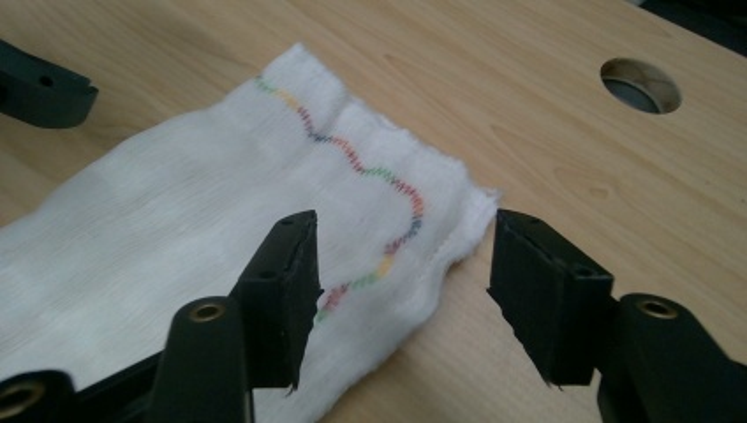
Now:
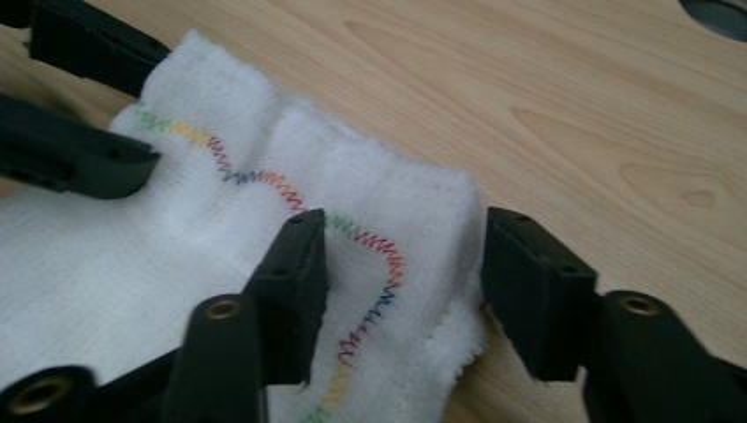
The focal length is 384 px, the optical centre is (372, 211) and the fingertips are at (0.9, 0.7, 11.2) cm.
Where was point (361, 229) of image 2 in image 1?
[396, 177]
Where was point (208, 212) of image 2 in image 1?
[299, 155]
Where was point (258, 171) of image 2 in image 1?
[329, 136]
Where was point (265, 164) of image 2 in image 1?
[334, 132]
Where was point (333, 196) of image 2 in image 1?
[378, 156]
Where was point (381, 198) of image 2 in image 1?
[409, 164]
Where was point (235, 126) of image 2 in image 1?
[318, 104]
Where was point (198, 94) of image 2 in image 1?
[298, 79]
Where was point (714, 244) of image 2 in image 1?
[604, 219]
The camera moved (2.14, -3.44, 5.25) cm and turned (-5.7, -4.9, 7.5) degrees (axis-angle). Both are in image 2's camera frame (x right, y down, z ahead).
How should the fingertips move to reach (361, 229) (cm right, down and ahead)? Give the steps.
In image 1: (396, 177)
Lens distortion: small
With the camera's turn undone = (396, 177) rotated by (5.7, 4.9, -7.5) degrees = (422, 133)
Disparity in y = 133 − 229 = -96 px
Pixels from centre = 133 − 211 = -78 px
Depth = (focal length × move down − pixels from centre × move ahead) ÷ disparity = (384 × (-3.44) − (-78) × 5.25) ÷ (-96) = (-1320.96 − (-409.5)) ÷ (-96) = -911.46 ÷ (-96) = 9.5 cm
Right of the camera = (x − centre x) × depth ÷ focal length = (361 − 372) × 9.5 ÷ 384 = -0.3 cm
Down from the camera = (y − centre y) × depth ÷ focal length = (229 − 211) × 9.5 ÷ 384 = 0.4 cm
Offset = (right, down, depth) − fingertips = (-0.3, 0.4, 9.5) − (0.9, 0.7, 11.2) = (-1.2, -0.3, -1.7) cm
Would the fingertips close on that exact spot? yes
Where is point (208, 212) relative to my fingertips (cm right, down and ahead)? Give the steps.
In image 1: (299, 155)
Lens distortion: small
With the camera's turn undone = (299, 155) rotated by (5.7, 4.9, -7.5) degrees = (322, 124)
Disparity in x = 322 − 208 = 114 px
Pixels from centre = 322 − 372 = -50 px
Depth = (focal length × move right − pixels from centre × move ahead) ÷ disparity = (384 × 2.14 − (-50) × 5.25) ÷ 114 = (821.76 − (-262.5)) ÷ 114 = 1084.26 ÷ 114 = 9.5 cm
Right of the camera = (x − centre x) × depth ÷ focal length = (208 − 372) × 9.5 ÷ 384 = -4.1 cm
Down from the camera = (y − centre y) × depth ÷ focal length = (212 − 211) × 9.5 ÷ 384 = 0.0 cm
Offset = (right, down, depth) − fingertips = (-4.1, 0.0, 9.5) − (0.9, 0.7, 11.2) = (-5.0, -0.7, -1.7) cm
Would the fingertips close on that exact spot? maybe
